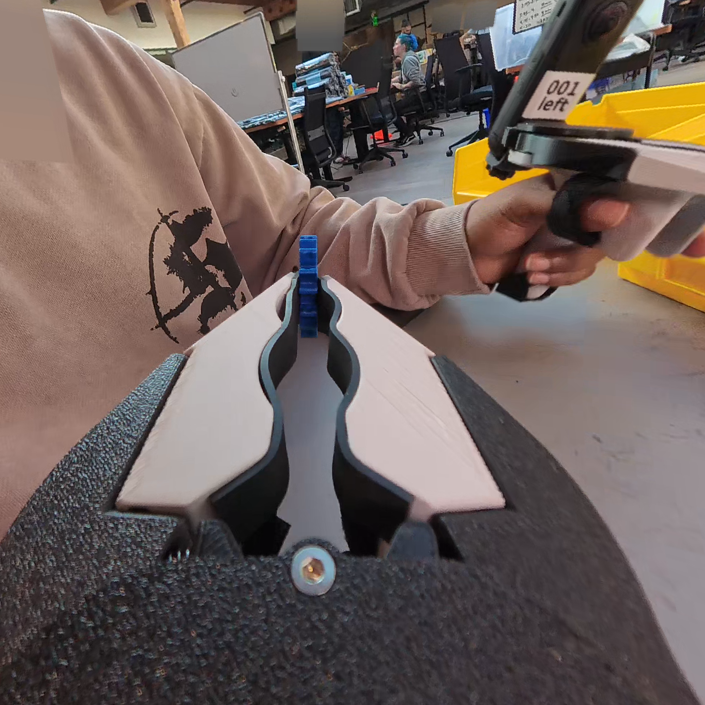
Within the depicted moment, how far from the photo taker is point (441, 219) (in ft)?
1.106

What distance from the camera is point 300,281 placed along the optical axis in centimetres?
13.1

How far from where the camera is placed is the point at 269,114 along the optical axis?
9.338 ft

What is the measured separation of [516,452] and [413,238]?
30.5cm

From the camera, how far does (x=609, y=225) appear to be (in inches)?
8.90

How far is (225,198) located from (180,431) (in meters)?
0.356

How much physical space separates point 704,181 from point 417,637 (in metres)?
0.231

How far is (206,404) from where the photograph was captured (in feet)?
0.263

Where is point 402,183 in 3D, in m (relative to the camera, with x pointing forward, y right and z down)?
(3.616, 0.447, -1.610)

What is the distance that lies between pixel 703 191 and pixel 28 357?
34.3 centimetres

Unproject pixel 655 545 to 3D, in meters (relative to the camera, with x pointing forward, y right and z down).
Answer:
(0.196, 0.132, 0.083)

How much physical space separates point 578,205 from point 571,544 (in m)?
0.224

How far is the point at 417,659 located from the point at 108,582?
1.62 inches

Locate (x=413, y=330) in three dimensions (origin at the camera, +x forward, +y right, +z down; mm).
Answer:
(384, 55, -24)

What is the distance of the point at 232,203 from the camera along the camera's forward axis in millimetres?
377

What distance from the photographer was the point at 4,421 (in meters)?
0.186

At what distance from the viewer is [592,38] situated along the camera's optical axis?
0.240 metres

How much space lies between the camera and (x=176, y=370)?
8.8 centimetres
